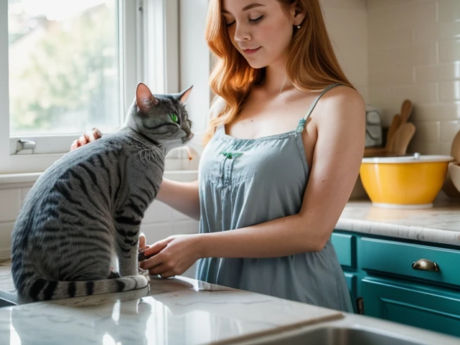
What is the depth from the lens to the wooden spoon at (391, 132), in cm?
280.3
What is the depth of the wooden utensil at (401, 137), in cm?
274.2
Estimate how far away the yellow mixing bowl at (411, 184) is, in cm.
242.6
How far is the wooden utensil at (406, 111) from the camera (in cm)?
277.0
